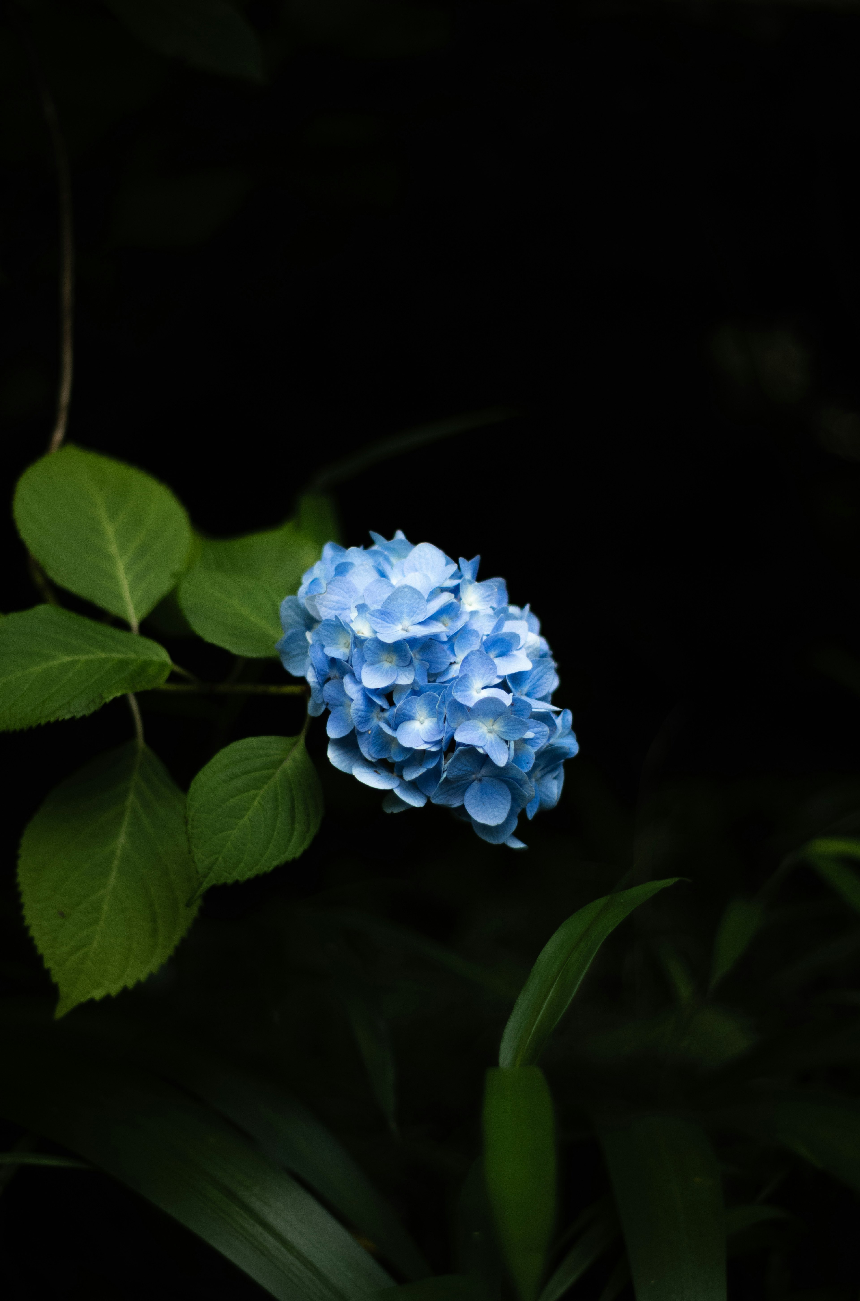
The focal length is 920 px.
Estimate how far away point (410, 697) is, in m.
0.36
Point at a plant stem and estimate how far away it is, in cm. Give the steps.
Location: (231, 688)
Edge pixels: (149, 687), (305, 690)
Size in pixels = sqrt((305 - 149)^2 + (690 - 687)^2) = 156 px
Actual size: about 7.0 cm
Distance = focal length * actual size / size in pixels = 920 * 7.0 / 156 = 41.3 cm
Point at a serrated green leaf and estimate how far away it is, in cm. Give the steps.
Location: (107, 874)
Edge pixels: (81, 1002), (128, 744)
Size in pixels = sqrt((128 - 81)^2 + (1002 - 744)^2) = 262 px
Actual size: about 11.3 cm
Distance = focal length * actual size / size in pixels = 920 * 11.3 / 262 = 39.7 cm
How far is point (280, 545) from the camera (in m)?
0.51
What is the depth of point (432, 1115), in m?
0.59
